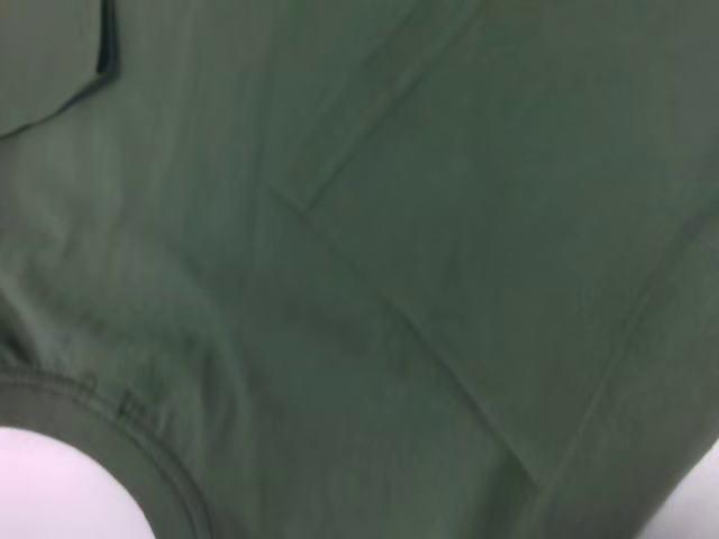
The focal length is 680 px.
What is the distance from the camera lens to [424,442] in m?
0.216

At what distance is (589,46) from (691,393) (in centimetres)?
10.0

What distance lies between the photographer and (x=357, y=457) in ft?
0.749

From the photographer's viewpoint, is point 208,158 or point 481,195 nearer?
point 481,195

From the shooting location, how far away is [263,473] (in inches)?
9.81

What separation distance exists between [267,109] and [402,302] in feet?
0.314

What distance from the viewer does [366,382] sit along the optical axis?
22.9cm

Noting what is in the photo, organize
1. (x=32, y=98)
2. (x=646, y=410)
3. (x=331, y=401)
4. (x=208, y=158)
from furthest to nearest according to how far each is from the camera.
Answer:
1. (x=32, y=98)
2. (x=208, y=158)
3. (x=331, y=401)
4. (x=646, y=410)

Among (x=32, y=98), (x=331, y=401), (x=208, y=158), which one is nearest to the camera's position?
(x=331, y=401)

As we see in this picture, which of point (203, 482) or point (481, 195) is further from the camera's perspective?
point (203, 482)

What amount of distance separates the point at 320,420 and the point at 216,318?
0.203 ft

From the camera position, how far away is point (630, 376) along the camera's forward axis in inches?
7.32

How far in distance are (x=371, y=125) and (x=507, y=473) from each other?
12.2 cm

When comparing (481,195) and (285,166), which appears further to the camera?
(285,166)

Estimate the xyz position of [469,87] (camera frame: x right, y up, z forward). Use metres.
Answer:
(0.033, 0.059, 0.217)

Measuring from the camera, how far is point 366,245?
233 millimetres

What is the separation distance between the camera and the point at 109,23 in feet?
1.025

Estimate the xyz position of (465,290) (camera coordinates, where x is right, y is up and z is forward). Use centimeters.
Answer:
(3.1, -0.6, 21.2)

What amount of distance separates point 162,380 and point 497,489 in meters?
0.145

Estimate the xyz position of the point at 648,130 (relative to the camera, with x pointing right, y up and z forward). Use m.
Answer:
(0.077, 0.038, 0.187)

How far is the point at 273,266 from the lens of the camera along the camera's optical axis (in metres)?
0.253

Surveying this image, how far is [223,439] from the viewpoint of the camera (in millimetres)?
260

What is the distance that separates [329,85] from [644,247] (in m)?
0.123
